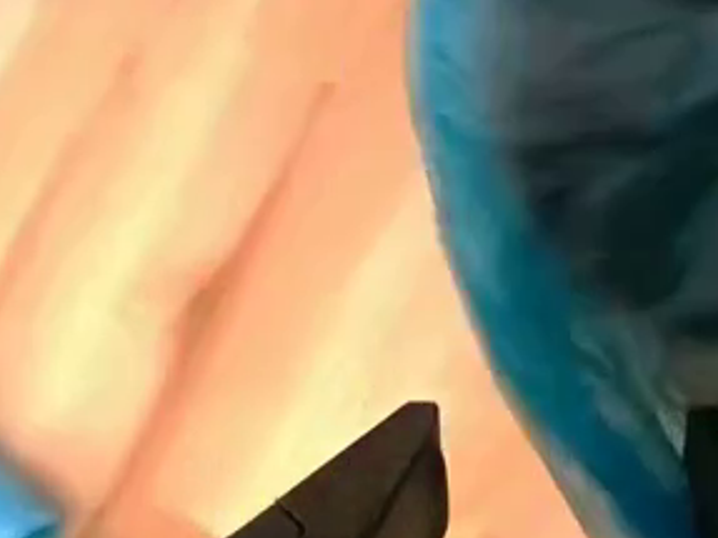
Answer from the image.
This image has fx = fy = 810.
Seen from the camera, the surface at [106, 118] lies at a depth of 35.0 cm.
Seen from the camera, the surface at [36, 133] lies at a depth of 35.7 cm.
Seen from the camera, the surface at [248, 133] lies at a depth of 33.2 cm.
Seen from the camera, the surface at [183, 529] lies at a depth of 32.5 cm.
